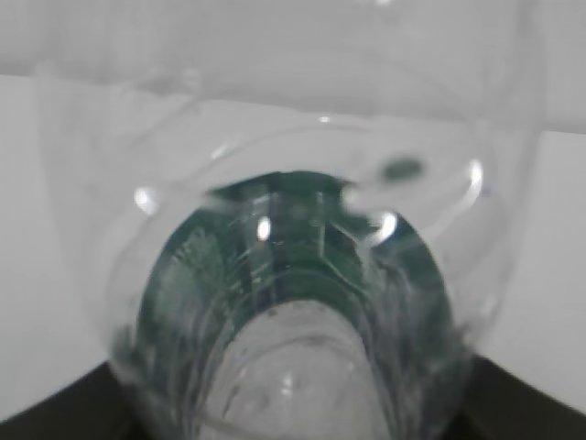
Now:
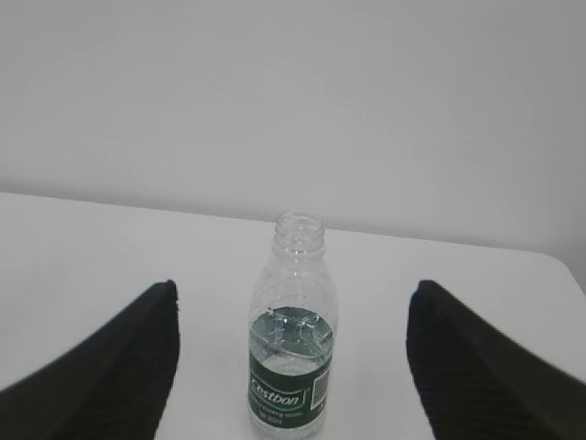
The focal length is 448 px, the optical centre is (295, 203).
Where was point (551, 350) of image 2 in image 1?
out of view
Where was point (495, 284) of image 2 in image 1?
out of view
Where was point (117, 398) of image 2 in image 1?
on the gripper
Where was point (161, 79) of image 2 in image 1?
out of view
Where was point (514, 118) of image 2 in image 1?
out of view
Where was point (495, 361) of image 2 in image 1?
on the gripper
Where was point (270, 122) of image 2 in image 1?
out of view
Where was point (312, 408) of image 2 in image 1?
out of view
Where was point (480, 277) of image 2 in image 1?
out of view
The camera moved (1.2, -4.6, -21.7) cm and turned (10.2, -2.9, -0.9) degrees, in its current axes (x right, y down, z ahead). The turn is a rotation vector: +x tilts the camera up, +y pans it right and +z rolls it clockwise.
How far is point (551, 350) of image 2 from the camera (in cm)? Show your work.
Same point in image 1: out of view, so can't triangulate
Depth by eye ≈ 42.0 cm
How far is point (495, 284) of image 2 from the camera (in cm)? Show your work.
Same point in image 1: out of view, so can't triangulate
Depth by eye ≈ 50.2 cm
